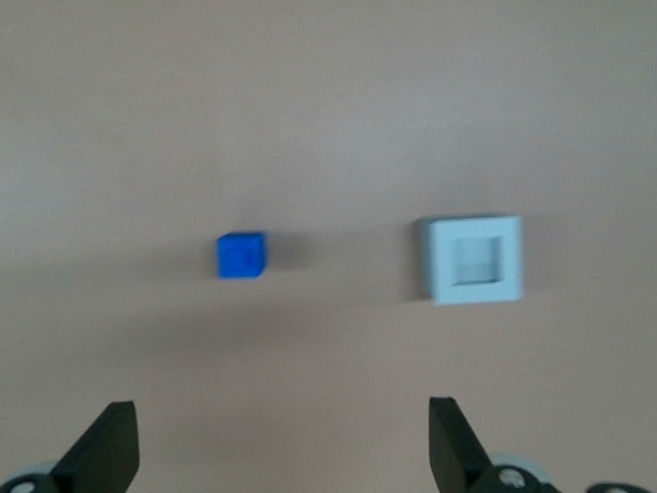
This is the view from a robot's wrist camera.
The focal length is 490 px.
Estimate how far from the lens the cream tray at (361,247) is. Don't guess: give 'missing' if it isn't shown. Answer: missing
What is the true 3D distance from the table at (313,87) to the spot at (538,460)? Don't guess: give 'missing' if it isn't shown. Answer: My estimate is 55.1 cm.
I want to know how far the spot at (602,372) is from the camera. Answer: Close to 62.8 cm.
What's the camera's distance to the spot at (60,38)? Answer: I'd estimate 58.0 cm.
